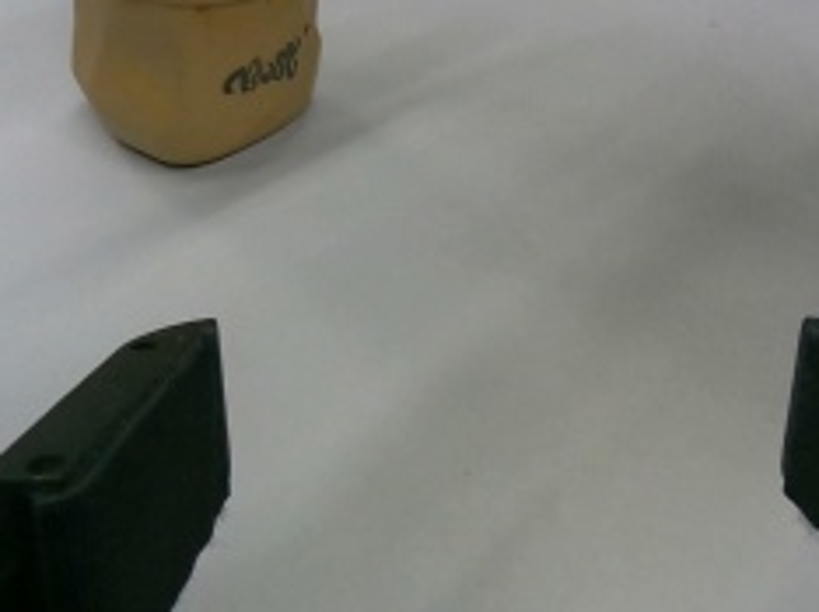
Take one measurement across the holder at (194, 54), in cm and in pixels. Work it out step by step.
Real size ≈ 7.5 cm
Opposite edges: (74, 24), (315, 32)
Apparent size = √((315 - 74)² + (32 - 24)²) = 241 px
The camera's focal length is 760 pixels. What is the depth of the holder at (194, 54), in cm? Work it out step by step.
Depth = focal length × real size / apparent size = 760 × 7.5 / 241 = 23.7 cm
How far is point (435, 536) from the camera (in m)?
0.193
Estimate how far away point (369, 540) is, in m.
0.190
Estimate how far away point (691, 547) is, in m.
0.205
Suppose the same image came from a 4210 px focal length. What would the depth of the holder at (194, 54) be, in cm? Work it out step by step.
Depth = focal length × real size / apparent size = 4210 × 7.5 / 241 = 131.0 cm
